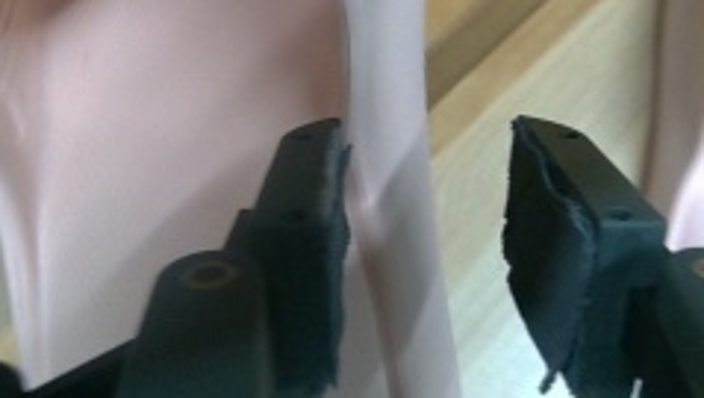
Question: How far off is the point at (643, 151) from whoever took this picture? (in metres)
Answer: Approximately 0.339 m.

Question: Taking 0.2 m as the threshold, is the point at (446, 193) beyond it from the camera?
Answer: Yes.

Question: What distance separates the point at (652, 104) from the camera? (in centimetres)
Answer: Somewhere near 34.1 cm.

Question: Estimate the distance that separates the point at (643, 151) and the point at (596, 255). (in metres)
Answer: Straight line: 0.293 m.

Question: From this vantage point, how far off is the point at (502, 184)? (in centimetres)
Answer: About 34.7 cm.

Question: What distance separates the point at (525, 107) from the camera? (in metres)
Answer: About 0.349 m from the camera.

